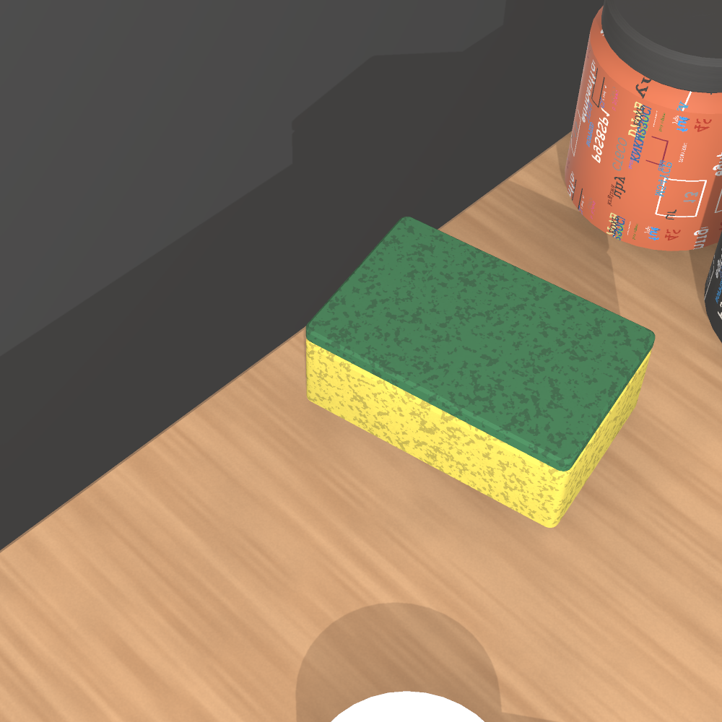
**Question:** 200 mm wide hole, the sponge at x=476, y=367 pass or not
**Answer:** yep

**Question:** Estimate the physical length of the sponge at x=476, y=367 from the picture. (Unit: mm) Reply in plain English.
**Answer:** Taking its longest dimension, the sponge at x=476, y=367 measures about 106 mm.

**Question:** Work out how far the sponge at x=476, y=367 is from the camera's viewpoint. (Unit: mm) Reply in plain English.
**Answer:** From where the picture was taken, the sponge at x=476, y=367 is about 467 mm away.

